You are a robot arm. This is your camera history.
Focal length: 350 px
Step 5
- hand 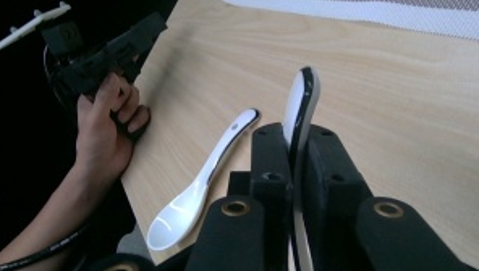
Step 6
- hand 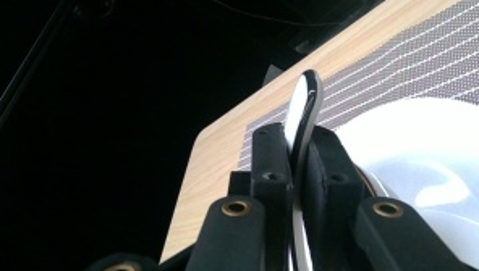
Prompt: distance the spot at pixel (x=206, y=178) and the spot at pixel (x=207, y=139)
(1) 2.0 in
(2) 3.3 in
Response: (2) 3.3 in

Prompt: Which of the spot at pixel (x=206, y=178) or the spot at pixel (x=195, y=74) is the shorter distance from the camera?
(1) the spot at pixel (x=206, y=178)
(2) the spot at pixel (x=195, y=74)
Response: (1) the spot at pixel (x=206, y=178)

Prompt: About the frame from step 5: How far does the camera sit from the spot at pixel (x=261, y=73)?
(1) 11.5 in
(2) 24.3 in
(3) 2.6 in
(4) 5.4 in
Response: (1) 11.5 in

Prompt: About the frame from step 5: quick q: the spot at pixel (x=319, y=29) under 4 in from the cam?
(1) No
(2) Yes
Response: (1) No

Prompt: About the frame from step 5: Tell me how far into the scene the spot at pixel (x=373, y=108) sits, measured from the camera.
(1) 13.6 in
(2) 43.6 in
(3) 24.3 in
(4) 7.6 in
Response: (4) 7.6 in

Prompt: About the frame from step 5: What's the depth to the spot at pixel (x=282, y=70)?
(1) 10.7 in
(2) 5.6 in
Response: (1) 10.7 in

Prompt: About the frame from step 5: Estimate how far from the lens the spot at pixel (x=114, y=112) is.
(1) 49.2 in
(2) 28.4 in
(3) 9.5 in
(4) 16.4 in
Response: (4) 16.4 in

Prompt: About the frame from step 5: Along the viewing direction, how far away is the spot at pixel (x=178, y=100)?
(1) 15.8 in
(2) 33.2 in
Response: (1) 15.8 in

